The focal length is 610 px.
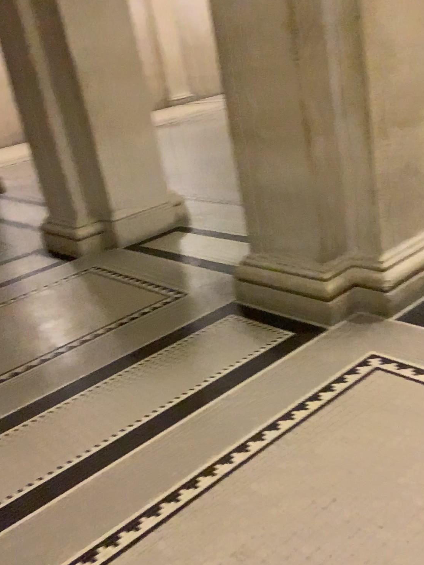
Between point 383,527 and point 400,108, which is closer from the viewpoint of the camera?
point 383,527

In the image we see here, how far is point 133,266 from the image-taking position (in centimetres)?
447

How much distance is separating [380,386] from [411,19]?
163 centimetres

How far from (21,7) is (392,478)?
4143 millimetres

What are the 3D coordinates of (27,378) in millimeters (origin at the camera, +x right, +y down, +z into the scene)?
(-929, 482, 3095)

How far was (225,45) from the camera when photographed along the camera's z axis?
9.35ft

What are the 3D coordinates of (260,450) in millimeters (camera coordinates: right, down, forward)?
(174, 605, 2194)

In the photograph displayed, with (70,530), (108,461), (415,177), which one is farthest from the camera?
(415,177)

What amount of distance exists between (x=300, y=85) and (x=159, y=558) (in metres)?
2.06

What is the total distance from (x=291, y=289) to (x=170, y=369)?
739 millimetres

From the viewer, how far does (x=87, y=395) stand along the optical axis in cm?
282

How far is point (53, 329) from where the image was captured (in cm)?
363

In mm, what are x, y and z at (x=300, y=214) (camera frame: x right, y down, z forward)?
(439, -338, 3030)

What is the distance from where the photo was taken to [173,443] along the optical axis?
233 cm

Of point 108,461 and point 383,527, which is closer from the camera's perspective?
point 383,527

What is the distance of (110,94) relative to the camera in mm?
4793

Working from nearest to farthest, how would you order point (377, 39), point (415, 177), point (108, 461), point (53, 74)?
point (108, 461) → point (377, 39) → point (415, 177) → point (53, 74)

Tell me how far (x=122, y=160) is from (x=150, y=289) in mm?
1506

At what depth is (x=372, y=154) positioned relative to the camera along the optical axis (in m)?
2.95

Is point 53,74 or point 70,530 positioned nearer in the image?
point 70,530

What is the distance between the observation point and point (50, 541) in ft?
6.40

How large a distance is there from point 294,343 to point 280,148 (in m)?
0.97

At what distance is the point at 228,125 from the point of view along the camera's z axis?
119 inches
